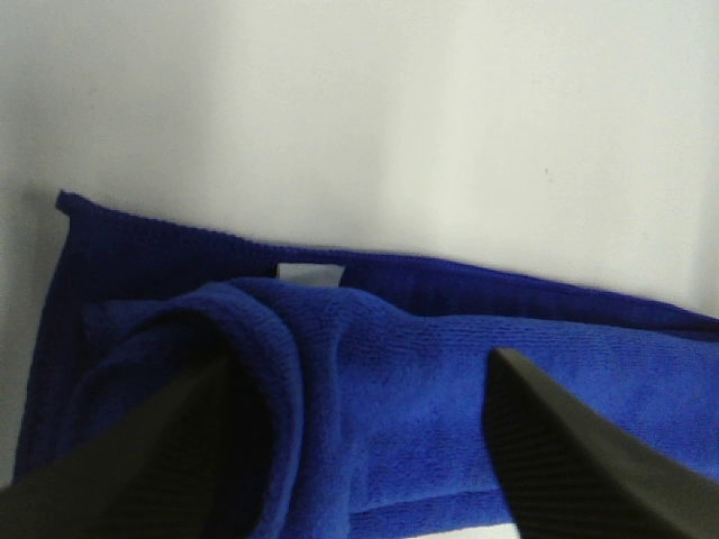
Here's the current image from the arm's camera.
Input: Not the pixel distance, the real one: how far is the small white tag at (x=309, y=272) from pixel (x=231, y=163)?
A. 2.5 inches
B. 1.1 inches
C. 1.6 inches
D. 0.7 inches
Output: C. 1.6 inches
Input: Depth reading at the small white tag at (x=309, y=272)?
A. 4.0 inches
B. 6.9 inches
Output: B. 6.9 inches
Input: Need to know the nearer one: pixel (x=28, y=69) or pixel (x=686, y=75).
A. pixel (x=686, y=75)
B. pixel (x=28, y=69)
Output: B. pixel (x=28, y=69)
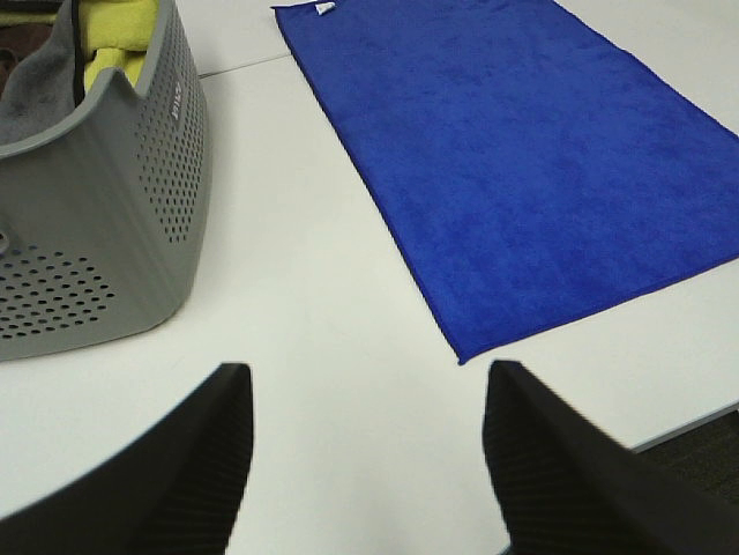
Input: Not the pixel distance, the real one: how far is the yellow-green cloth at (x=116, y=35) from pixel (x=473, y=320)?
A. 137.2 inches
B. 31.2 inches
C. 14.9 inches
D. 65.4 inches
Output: C. 14.9 inches
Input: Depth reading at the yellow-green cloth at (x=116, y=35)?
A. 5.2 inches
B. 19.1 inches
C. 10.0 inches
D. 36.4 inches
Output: B. 19.1 inches
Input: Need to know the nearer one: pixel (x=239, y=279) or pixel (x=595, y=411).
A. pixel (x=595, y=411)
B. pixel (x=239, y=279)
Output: A. pixel (x=595, y=411)
